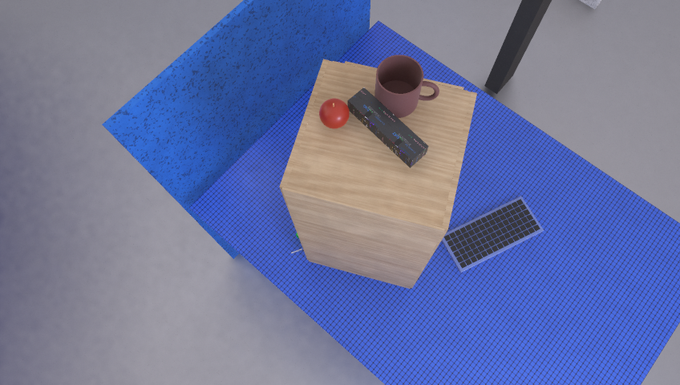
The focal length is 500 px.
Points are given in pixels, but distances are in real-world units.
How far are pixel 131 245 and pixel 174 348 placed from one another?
21.85 inches

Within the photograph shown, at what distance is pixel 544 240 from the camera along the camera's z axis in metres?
1.584

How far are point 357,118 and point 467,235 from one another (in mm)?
709

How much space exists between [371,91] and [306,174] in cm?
23.0

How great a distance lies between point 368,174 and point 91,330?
194.4cm

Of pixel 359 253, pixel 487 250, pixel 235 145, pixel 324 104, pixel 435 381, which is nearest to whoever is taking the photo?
pixel 324 104

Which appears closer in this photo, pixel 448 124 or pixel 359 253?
pixel 448 124

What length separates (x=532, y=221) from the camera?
1589 mm

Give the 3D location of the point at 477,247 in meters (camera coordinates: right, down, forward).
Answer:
(0.427, 0.171, 1.567)

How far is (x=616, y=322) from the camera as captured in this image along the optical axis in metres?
1.490

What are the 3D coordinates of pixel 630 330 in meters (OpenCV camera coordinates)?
(0.854, 0.404, 1.482)

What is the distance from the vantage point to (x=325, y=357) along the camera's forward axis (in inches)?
89.86

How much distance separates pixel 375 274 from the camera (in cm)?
148.9

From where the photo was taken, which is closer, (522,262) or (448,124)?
(448,124)

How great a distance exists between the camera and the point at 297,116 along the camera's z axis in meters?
1.763

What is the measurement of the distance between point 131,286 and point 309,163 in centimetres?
177.1

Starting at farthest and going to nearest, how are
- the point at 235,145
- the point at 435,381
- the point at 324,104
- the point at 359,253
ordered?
the point at 235,145, the point at 435,381, the point at 359,253, the point at 324,104

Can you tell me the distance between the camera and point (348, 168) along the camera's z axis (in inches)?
39.49

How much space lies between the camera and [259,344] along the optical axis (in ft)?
7.579

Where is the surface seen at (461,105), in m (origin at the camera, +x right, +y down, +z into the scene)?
(0.252, -0.181, 1.047)

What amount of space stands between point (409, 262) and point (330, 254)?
253 millimetres

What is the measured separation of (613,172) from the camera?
8.400 feet

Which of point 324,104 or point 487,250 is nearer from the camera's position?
point 324,104
